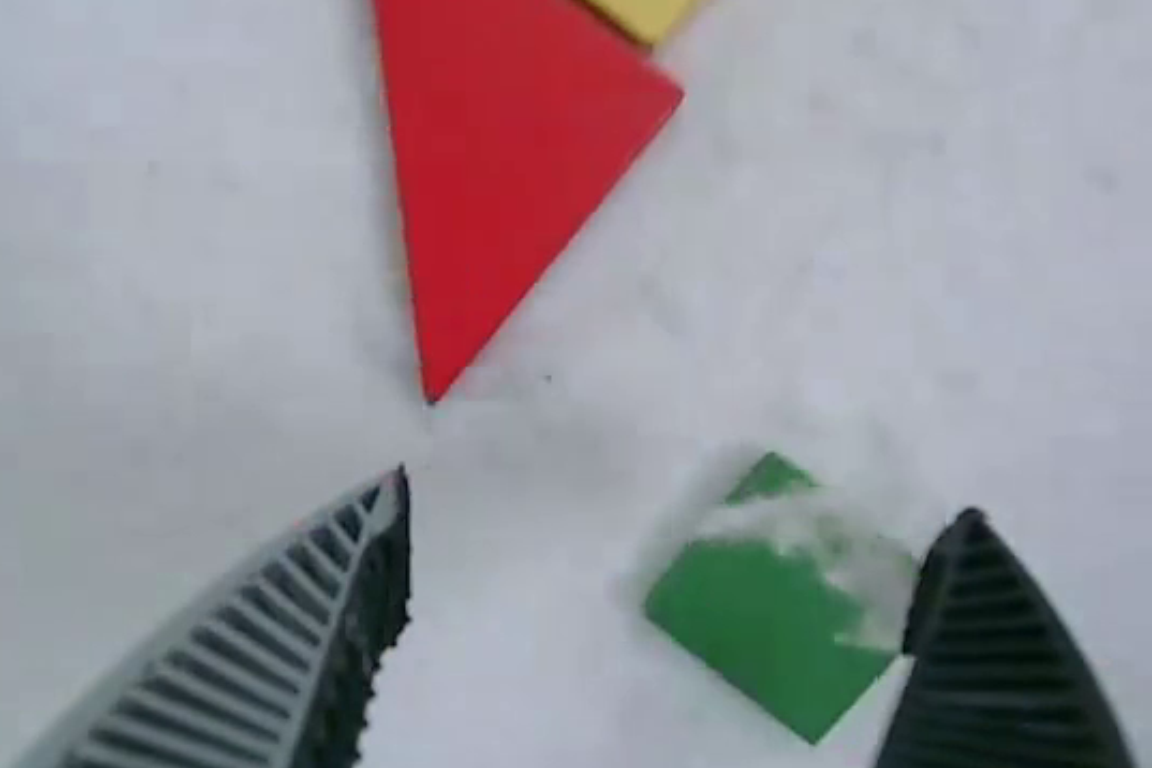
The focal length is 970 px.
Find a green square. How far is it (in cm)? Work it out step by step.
Pixel: (771, 623)
Edges: (725, 679), (853, 515)
Span in the image = √((853 − 725)² + (679 − 515)²) = 208 px
Actual span ≈ 3.4 cm
Distance from the camera = focal length × actual span / span in the image = 970 × 3.4 / 208 = 15.9 cm
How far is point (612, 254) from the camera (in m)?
0.163
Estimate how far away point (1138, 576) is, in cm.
15.5
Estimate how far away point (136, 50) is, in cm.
17.4
